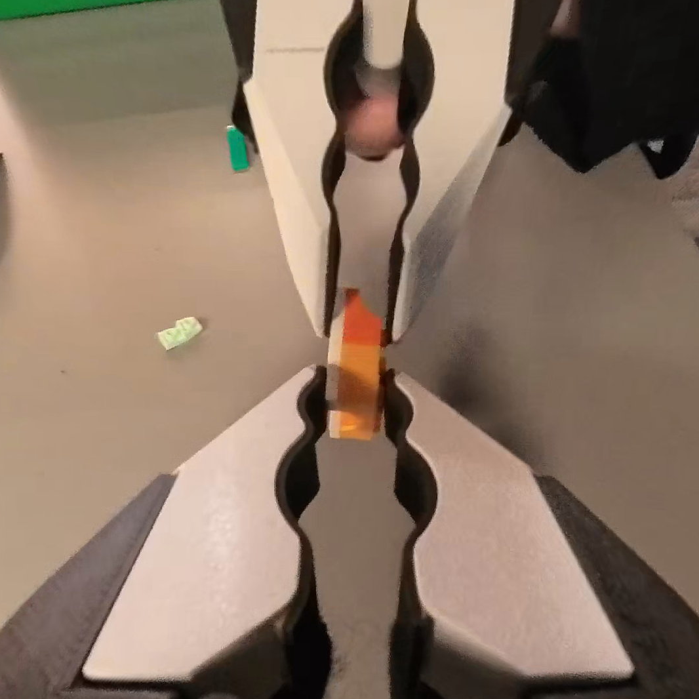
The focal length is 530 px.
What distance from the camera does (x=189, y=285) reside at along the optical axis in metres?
0.248

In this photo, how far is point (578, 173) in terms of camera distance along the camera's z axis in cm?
27.1

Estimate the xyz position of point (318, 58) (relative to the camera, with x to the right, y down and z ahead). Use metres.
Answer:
(-0.007, -0.070, 0.145)

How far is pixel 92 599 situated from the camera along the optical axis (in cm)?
6.9

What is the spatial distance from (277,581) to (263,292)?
0.592ft

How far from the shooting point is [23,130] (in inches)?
13.27

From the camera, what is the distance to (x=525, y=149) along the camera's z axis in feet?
0.941

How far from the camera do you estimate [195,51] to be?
374 mm

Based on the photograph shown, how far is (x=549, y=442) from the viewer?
183 mm

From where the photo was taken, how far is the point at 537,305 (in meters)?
0.222

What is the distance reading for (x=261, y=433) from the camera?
4.14 inches

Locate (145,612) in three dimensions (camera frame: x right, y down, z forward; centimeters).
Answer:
(-2.7, 3.6, 6.7)

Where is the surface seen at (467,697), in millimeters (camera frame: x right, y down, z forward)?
(16, 47, 64)
